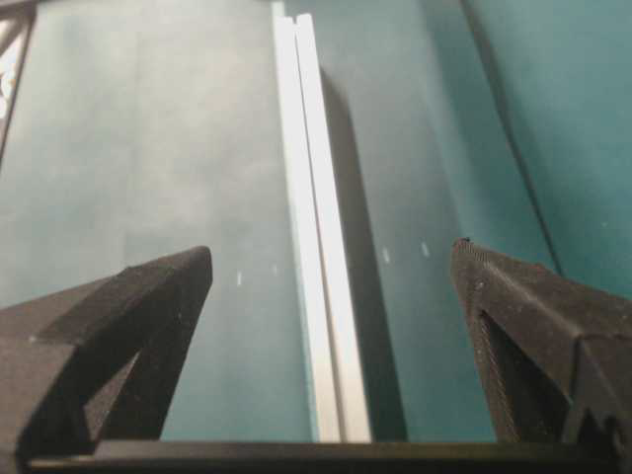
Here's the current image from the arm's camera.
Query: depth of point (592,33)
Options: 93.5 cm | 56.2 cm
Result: 56.2 cm
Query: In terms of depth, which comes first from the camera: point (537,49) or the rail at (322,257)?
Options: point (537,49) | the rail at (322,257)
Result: the rail at (322,257)
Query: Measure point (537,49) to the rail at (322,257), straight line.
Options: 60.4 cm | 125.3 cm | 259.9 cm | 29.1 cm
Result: 29.1 cm
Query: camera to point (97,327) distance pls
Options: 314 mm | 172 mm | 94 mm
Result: 94 mm
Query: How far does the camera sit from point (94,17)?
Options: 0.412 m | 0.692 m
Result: 0.692 m
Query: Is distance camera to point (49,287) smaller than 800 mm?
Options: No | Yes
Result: Yes
